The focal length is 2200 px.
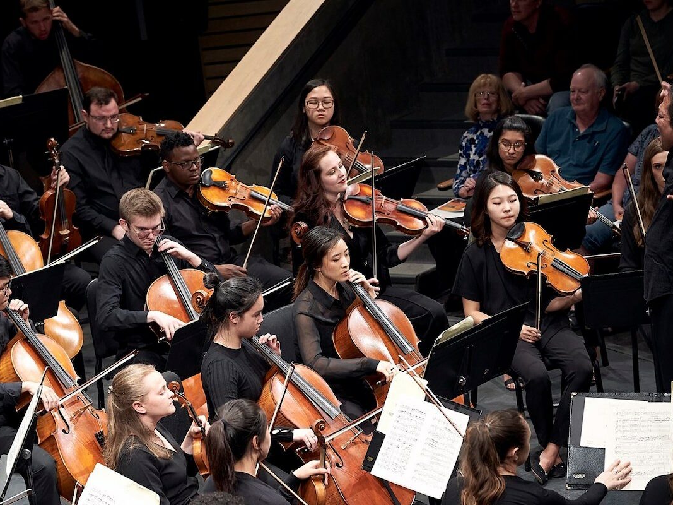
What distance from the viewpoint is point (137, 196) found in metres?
10.6

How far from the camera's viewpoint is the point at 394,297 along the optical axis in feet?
37.3

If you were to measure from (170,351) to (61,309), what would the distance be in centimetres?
175

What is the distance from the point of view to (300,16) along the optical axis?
14896mm

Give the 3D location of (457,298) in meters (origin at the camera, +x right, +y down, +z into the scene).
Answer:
(0.71, 0.27, 13.00)

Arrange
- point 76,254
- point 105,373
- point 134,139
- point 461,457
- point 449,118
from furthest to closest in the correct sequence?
point 449,118 > point 134,139 > point 76,254 > point 105,373 > point 461,457

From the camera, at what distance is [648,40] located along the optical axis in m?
14.1

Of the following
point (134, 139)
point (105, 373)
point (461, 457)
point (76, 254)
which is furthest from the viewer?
point (134, 139)

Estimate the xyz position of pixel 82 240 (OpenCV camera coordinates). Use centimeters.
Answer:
(-154, -7, 1331)

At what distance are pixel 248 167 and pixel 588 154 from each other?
235 centimetres

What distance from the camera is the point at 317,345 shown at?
9649 mm

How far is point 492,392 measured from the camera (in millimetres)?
11416

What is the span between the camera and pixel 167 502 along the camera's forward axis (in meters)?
7.84

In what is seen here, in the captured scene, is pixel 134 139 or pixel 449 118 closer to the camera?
pixel 134 139

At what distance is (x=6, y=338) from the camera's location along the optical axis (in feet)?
31.6

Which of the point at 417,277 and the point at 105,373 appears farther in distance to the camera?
the point at 417,277

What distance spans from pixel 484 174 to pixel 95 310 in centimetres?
222

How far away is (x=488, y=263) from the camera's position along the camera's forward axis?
34.3 feet

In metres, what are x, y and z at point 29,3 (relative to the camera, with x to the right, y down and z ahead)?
(-2.00, -1.62, 14.32)

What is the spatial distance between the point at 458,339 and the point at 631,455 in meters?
0.97

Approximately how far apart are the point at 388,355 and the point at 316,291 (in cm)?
64

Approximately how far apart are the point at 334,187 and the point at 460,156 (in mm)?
2116
